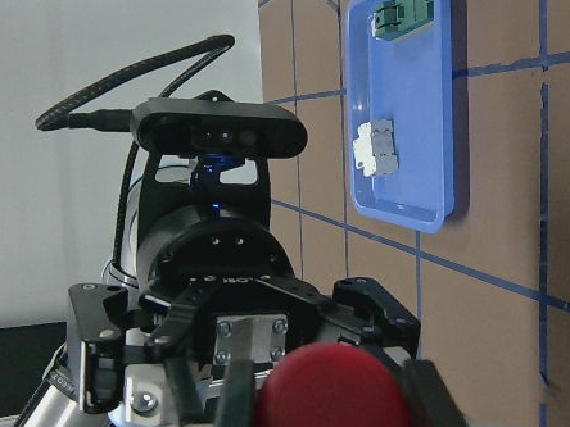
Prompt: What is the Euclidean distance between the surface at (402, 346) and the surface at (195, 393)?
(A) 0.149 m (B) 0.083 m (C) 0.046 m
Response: B

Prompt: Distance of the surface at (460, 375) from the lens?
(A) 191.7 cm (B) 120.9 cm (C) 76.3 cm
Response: C

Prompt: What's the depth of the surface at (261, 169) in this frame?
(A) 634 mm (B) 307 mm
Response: B

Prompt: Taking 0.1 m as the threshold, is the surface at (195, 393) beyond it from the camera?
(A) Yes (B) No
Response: A

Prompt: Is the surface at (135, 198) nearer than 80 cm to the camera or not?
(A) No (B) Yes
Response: B

